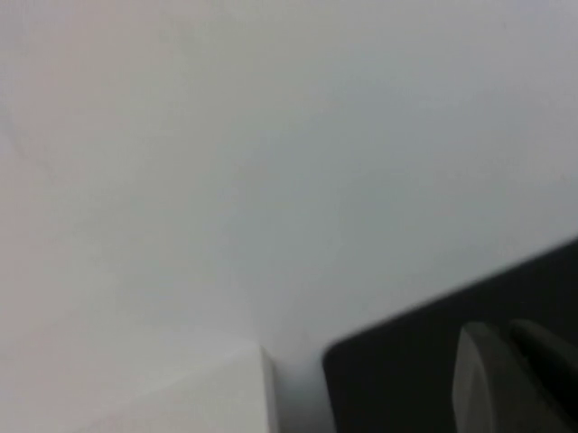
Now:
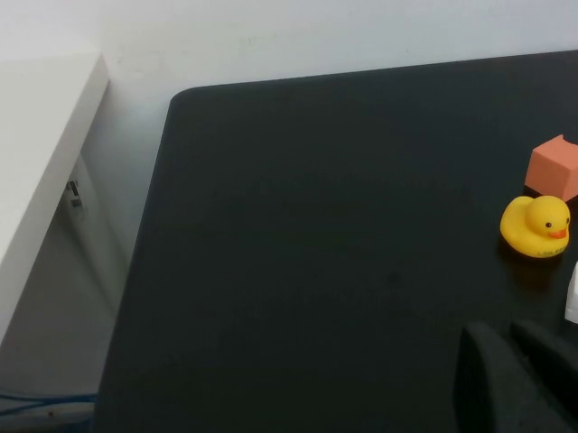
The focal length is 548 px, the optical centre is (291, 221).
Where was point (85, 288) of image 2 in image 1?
out of view
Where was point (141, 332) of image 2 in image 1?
out of view
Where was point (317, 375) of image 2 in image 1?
out of view
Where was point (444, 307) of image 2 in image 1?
out of view
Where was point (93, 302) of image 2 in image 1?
out of view
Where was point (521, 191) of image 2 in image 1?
out of view
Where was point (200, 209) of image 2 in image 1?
out of view
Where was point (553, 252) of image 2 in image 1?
out of view
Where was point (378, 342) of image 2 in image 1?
out of view
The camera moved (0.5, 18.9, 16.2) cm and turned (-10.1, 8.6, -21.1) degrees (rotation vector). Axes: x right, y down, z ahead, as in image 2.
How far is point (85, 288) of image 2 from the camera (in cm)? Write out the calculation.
Match in image 1: out of view, so can't triangulate
Depth: about 81.3 cm
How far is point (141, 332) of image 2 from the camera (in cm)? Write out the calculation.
Match in image 1: out of view, so can't triangulate
Depth: about 39.3 cm
